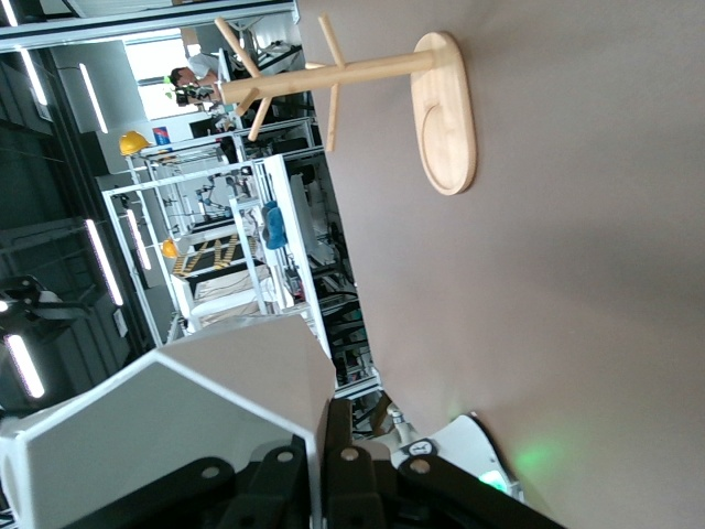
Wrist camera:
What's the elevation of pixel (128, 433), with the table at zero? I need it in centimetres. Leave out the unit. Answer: 37.9
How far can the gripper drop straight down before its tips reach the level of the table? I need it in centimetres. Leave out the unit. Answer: 31.3
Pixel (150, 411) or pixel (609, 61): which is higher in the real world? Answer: pixel (150, 411)
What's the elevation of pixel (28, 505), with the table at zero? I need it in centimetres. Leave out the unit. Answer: 40.4
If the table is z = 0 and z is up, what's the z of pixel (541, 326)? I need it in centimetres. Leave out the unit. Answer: 0.0
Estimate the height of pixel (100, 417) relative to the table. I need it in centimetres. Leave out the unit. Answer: 38.3
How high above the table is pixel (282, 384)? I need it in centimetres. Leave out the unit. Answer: 32.6
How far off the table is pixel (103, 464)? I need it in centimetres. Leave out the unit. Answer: 38.7
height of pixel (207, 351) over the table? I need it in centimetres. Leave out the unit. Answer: 34.6
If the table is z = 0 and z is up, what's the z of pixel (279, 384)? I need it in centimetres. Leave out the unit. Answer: 32.7
